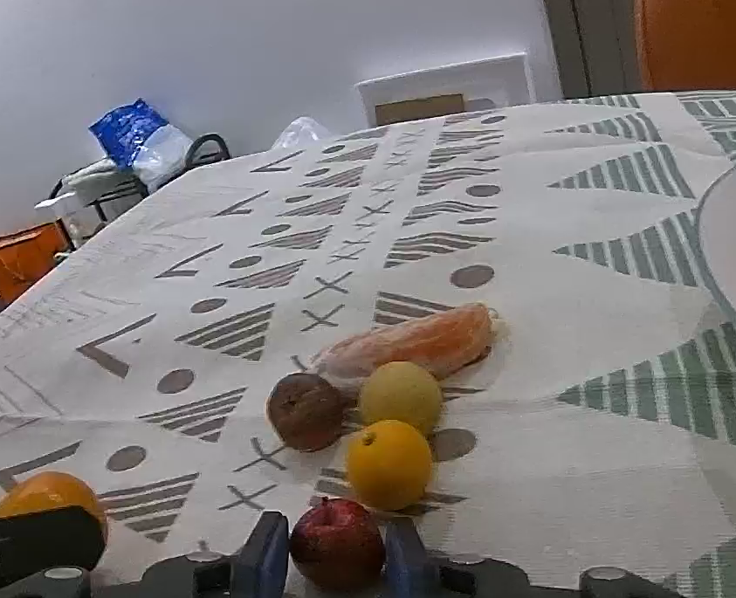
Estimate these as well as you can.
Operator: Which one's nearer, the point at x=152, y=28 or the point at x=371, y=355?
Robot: the point at x=371, y=355
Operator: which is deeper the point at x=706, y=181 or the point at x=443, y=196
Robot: the point at x=443, y=196
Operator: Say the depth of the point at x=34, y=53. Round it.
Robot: 1.9m
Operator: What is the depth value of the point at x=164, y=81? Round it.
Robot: 1.9m
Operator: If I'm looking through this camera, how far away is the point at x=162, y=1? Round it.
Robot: 1.7m
